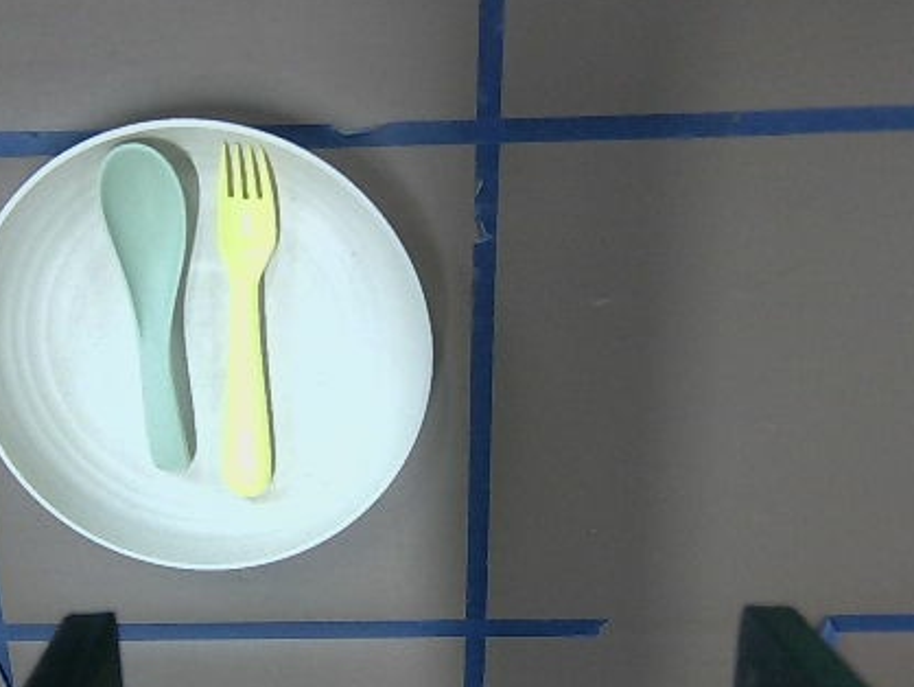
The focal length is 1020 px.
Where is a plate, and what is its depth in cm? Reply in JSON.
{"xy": [51, 324], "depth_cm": 45.1}
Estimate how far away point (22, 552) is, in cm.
49.6
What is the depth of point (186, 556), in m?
0.47
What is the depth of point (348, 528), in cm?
48.7
